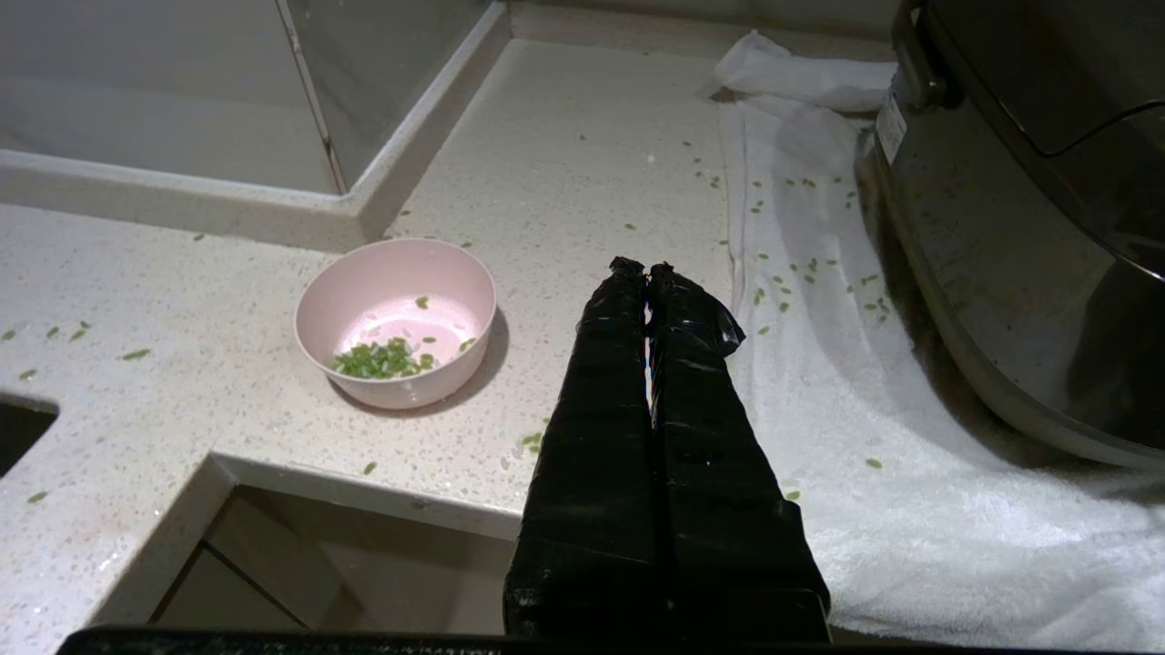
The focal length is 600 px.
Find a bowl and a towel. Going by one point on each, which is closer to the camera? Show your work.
Bowl: at (406, 289), depth ~ 41.2 cm
Towel: at (988, 538), depth ~ 31.1 cm
Depths: 31.1 < 41.2
Answer: towel
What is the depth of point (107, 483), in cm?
32.4
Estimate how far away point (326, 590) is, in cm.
52.3
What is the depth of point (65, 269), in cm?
42.9
